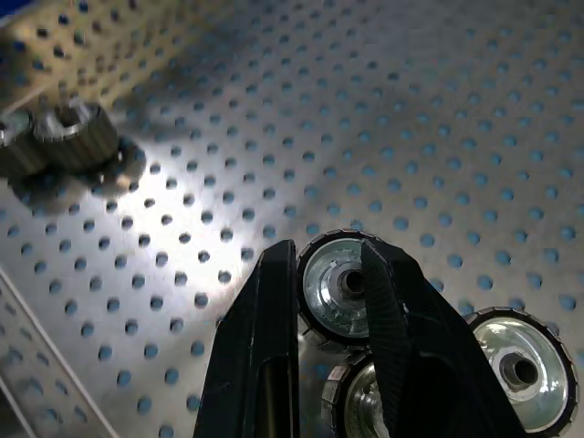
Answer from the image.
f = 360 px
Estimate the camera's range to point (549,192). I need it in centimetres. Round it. approx. 18 cm
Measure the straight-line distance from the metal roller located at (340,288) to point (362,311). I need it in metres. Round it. approx. 0.01 m
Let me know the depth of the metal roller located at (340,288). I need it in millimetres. approx. 112 mm
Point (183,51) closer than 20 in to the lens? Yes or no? yes
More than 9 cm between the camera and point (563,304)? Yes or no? yes
